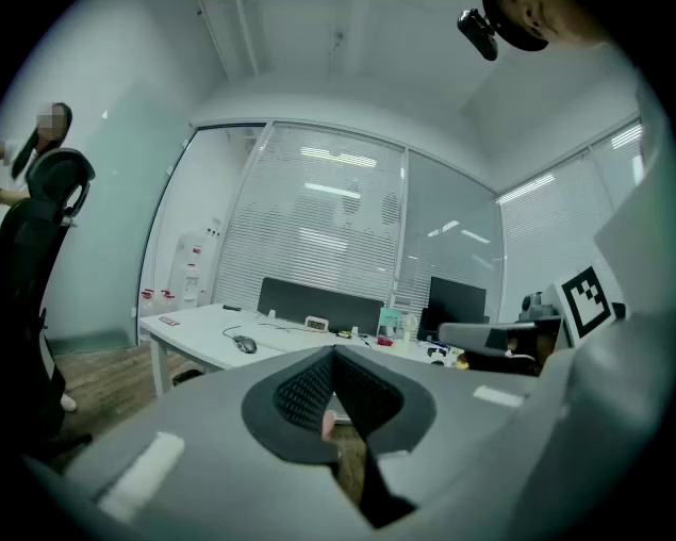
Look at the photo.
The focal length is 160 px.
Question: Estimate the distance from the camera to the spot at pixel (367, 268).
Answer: 110.9 cm

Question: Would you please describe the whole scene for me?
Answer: A gripper with dark, textured fingers is in the foreground, facing a white desk that holds a computer mouse, a small digital clock, a dark monitor and assorted small items. Behind the desk are glass partitions with blinds, and a person is beside a black office chair on the left. A black-and-white square marker is visible on the right.

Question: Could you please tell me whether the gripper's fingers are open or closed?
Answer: Closed, with the tips together.

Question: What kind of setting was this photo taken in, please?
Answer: It was taken in an office with glass partition walls and a wooden-looking floor.

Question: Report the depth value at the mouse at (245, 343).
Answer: 49.3 cm

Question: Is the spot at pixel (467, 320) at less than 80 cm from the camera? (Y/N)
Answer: N

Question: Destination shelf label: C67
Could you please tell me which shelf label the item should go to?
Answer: Shelf C67

